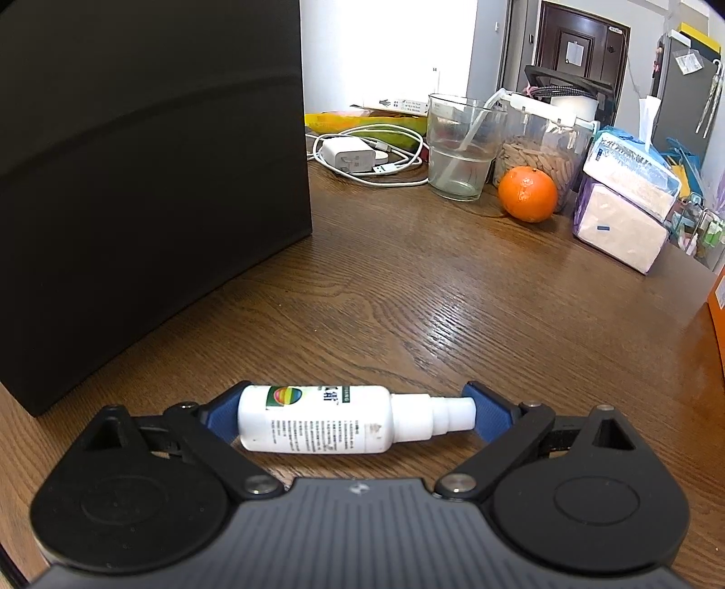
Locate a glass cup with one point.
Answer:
[462,145]

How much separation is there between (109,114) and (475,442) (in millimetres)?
234

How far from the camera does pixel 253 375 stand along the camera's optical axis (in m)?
0.17

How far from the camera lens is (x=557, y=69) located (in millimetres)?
2923

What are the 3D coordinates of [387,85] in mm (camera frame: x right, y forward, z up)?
(216, 2384, 1784)

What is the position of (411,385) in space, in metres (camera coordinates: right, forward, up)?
(0.026, 0.169, -0.042)

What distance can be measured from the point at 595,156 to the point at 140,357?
407 mm

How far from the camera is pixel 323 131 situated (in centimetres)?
46.9

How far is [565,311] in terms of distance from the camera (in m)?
0.22

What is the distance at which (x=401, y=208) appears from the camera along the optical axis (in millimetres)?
315

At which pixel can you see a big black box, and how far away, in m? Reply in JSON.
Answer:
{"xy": [150, 181], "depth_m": 0.144}

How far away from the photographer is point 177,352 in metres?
0.17

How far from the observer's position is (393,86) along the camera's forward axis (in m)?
2.36

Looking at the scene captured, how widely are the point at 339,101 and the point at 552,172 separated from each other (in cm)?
299.1

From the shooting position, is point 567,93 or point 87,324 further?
point 567,93

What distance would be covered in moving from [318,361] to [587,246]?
30.0 cm

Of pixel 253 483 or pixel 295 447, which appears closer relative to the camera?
pixel 253 483

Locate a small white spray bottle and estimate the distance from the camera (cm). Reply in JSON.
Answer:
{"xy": [317, 419], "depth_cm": 11.5}

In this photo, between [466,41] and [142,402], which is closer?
[142,402]

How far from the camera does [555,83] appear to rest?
0.28 metres
